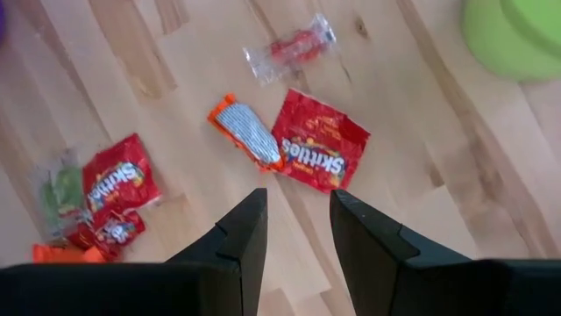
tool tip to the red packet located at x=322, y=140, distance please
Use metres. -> 0.148 m
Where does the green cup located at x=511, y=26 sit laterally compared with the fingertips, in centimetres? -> right 13.1 cm
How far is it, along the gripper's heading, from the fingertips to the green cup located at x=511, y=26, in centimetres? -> 9.3 cm
